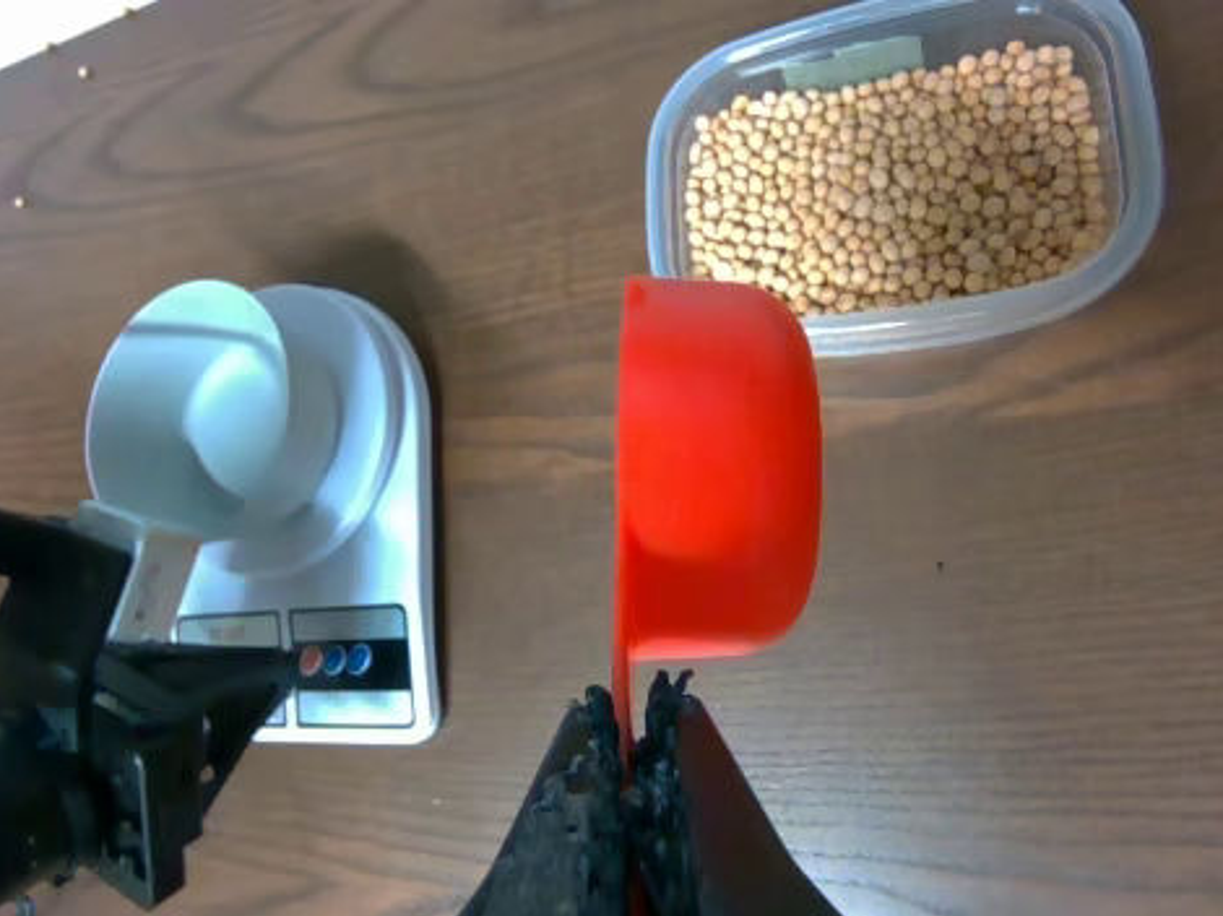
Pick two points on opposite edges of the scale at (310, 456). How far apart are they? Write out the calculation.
Real size ≈ 14.1 cm
Edges: (87, 517), (433, 510)
Size in the image = sqrt((433 - 87)^2 + (517 - 510)^2) = 346 px
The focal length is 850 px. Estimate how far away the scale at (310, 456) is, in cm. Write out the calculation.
Distance from the camera = focal length * real size / size in the image = 850 * 14.1 / 346 = 34.6 cm
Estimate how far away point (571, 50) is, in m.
0.419
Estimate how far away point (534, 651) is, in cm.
37.5
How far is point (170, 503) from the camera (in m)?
0.393
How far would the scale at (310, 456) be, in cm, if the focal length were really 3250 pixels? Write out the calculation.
Distance from the camera = focal length * real size / size in the image = 3250 * 14.1 / 346 = 132.4 cm
